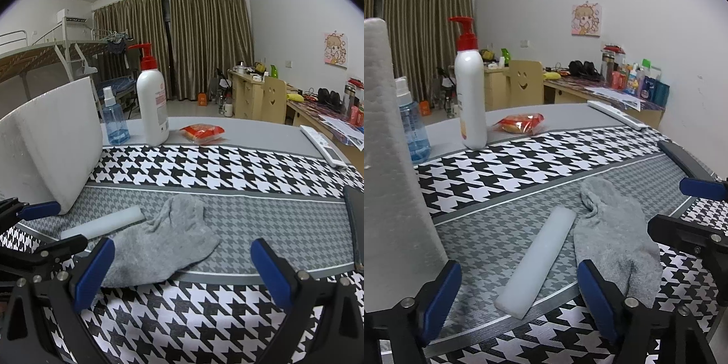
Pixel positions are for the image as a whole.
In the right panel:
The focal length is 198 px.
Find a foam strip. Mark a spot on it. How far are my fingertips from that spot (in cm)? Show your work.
Where the fingertips would meet: at (518, 261), depth ≈ 13.1 cm
Foam strip: at (538, 259), depth ≈ 13.7 cm
Forward = object depth - fingertip depth = 13.7 - 13.1 = 0.6 cm
Right of the fingertips ≈ 1.4 cm
Down from the fingertips ≈ 0.1 cm
Total distance = sqrt(forward^2 + right^2 + down^2) = sqrt(0.6^2 + 1.4^2 + 0.1^2) = 1.5 cm
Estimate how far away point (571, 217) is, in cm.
16.8
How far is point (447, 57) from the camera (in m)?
2.402
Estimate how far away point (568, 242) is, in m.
0.160
